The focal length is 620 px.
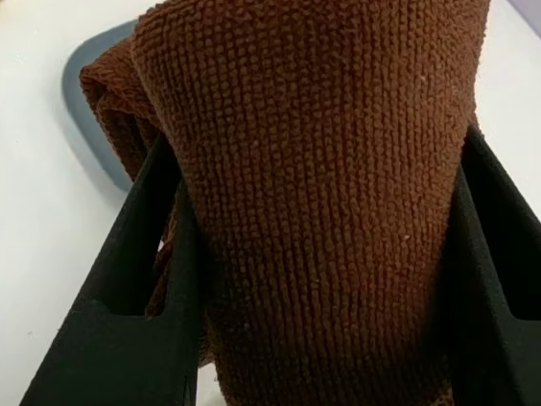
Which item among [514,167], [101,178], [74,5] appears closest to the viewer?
[101,178]

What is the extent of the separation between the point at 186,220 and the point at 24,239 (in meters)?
0.32

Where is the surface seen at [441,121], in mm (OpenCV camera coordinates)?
(23, -11, 83)

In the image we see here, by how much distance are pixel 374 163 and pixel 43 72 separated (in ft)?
1.25

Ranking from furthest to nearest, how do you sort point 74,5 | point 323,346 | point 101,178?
point 74,5 → point 101,178 → point 323,346

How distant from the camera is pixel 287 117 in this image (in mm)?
78

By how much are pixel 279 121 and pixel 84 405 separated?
0.04 meters

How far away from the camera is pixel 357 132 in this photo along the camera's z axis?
7.8 cm

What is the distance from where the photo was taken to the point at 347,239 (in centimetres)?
8.4

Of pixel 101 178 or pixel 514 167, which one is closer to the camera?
pixel 101 178

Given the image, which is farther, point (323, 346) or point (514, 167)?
point (514, 167)

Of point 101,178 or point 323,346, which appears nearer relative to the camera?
point 323,346

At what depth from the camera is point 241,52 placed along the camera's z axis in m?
0.07

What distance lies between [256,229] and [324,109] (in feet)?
0.06

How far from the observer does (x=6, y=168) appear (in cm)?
38.5

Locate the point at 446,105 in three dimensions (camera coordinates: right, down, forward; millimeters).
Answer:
(24, -13, 83)

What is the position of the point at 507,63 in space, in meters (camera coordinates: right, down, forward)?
(0.208, -0.123, 0.541)

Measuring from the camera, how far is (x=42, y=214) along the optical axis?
1.256 feet

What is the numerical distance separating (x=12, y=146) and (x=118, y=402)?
36.1 cm

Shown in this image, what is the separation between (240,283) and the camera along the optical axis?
8.9 centimetres

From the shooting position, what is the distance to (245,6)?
73 mm

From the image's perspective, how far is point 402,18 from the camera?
0.07m
